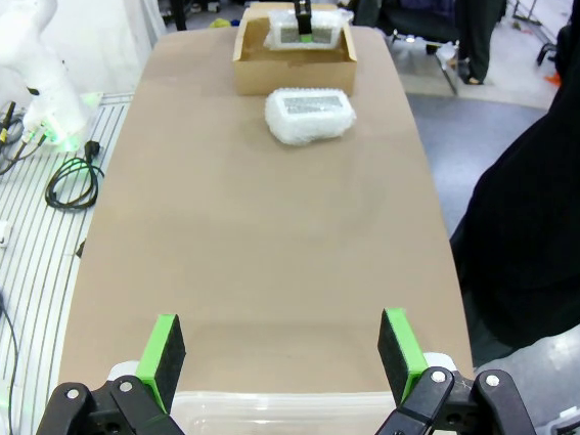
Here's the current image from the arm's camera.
farthest of the spot at pixel column 257, row 53 and the spot at pixel column 297, row 260: The spot at pixel column 257, row 53.
range the spot at pixel column 352, row 204 to the spot at pixel column 174, row 66: 54.9 cm.
nearer the camera, the spot at pixel column 352, row 204 or the spot at pixel column 174, row 66: The spot at pixel column 352, row 204.
depth diff the spot at pixel column 436, row 136 - the spot at pixel column 107, row 107: 104.0 cm.
the spot at pixel column 312, row 20 distance from viewpoint: 70.9 cm.
Euclidean the spot at pixel column 297, row 260–the spot at pixel column 312, row 20: 50.3 cm.
est. distance the spot at pixel column 257, row 53 to the spot at pixel column 107, row 107: 45.9 cm.
